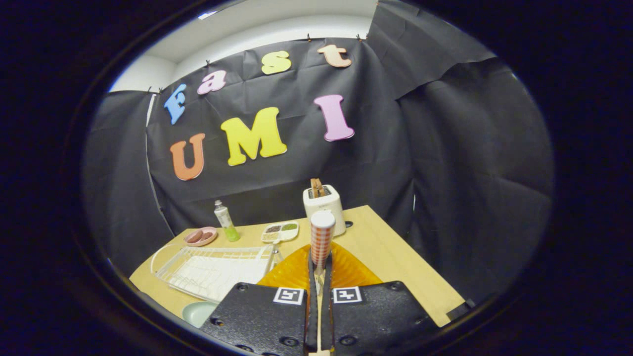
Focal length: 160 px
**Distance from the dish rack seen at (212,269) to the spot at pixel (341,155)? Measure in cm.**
Approximately 82.1 cm

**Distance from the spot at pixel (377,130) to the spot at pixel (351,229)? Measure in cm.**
Approximately 60.4 cm

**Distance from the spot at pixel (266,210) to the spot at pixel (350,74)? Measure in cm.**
Approximately 100.2 cm

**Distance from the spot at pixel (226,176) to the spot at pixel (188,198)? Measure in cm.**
Approximately 36.3 cm

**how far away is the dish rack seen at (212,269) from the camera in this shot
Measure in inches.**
Approximately 13.8 in

